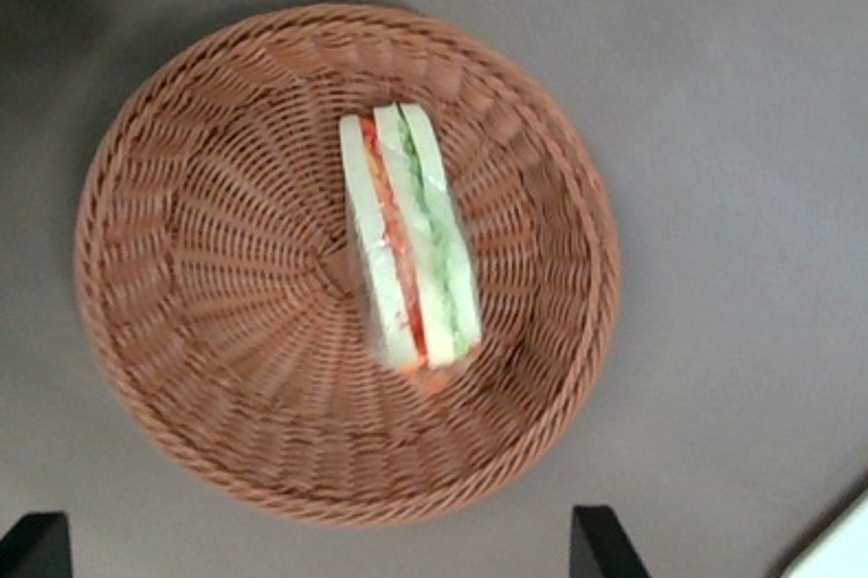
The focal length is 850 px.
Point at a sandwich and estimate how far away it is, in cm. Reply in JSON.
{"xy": [409, 238], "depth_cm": 41.3}
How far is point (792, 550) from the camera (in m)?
0.559
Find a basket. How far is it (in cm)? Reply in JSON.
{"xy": [192, 335], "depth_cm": 51.5}
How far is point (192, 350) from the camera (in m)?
0.514
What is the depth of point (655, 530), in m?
0.557
